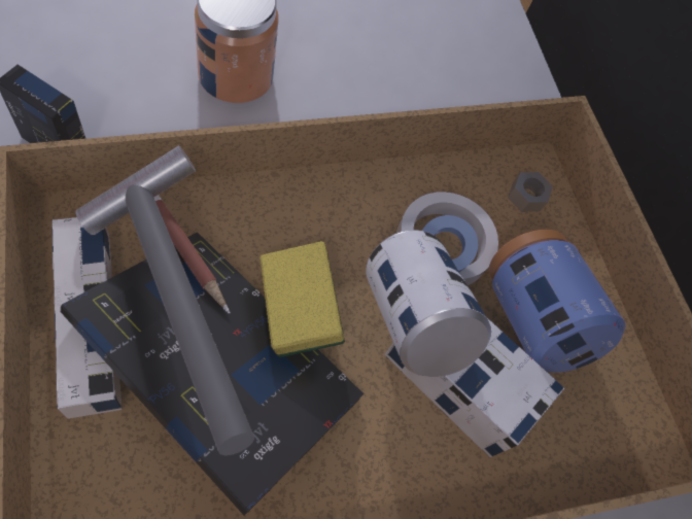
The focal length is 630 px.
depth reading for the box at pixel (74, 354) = 20.2 inches
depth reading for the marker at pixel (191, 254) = 22.6 inches
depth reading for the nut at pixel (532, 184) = 28.1 inches
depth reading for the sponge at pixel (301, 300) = 21.9 inches
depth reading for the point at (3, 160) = 21.5 inches
